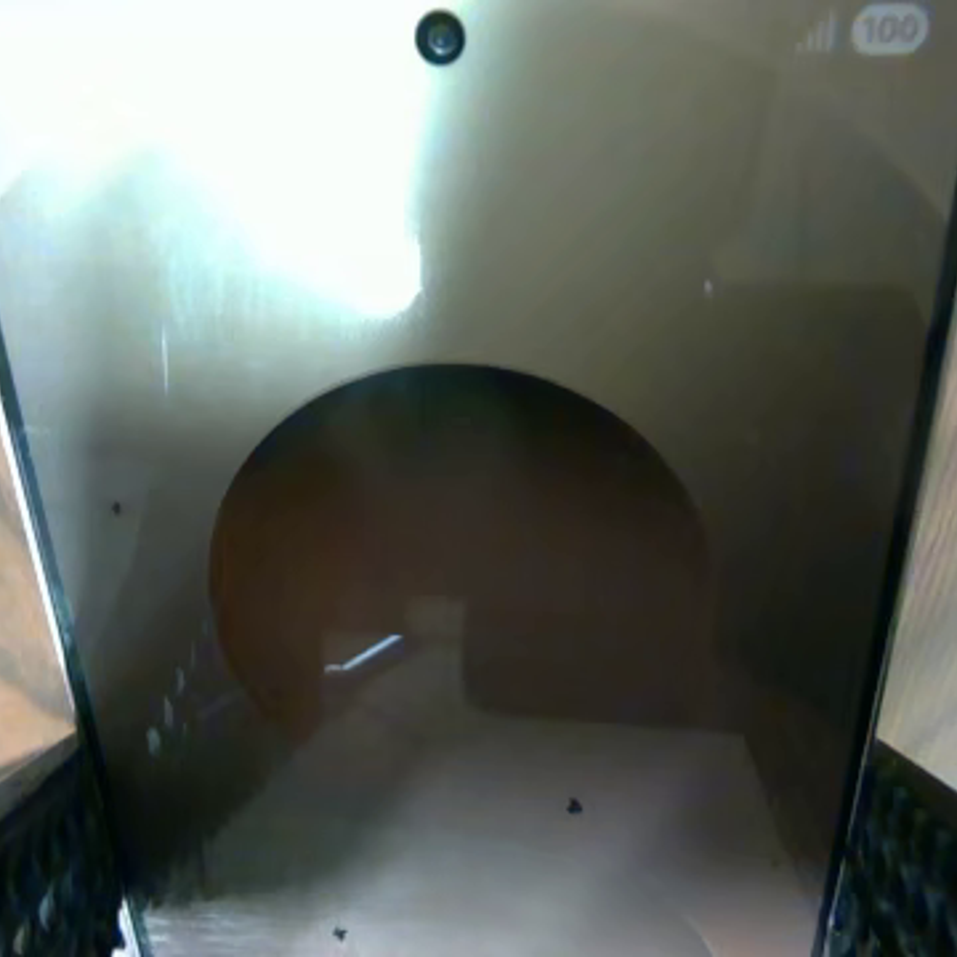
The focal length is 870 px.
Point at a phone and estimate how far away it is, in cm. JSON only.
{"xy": [463, 280], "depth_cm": 7.7}
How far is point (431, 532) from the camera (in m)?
0.087
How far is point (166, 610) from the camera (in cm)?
9.0
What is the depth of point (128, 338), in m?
0.080
